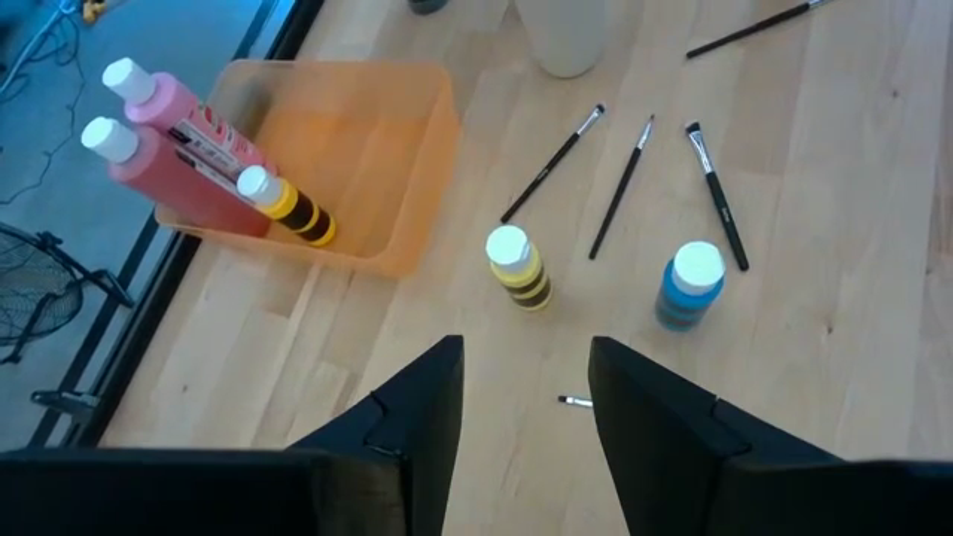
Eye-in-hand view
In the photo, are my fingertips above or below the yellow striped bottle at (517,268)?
below
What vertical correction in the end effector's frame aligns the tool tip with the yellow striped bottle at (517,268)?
down by 4.7cm
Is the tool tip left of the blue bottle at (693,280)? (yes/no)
yes
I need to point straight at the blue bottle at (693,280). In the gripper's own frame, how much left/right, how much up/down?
right by 10.7cm, then down by 4.0cm
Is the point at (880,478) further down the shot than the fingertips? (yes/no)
yes
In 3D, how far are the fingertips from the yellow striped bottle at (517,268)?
about 19.9cm
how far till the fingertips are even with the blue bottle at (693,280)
about 15.3cm
